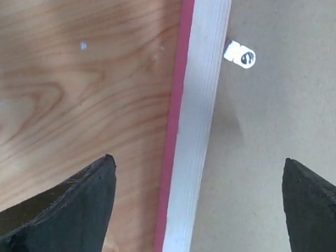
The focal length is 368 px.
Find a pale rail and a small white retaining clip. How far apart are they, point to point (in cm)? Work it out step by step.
Pale rail: at (199, 110), depth ~ 16.4 cm
Small white retaining clip: at (240, 55), depth ~ 16.1 cm
Gap in the image plane ~ 3.0 cm
Depth gap = 16.4 - 16.1 = 0.3 cm
Straight-line distance = sqrt(gap in the image plane**2 + depth gap**2) = sqrt(3.0**2 + 0.3**2) = 3.0 cm
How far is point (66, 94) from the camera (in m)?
0.154
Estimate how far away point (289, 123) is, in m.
0.187
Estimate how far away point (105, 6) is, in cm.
14.3
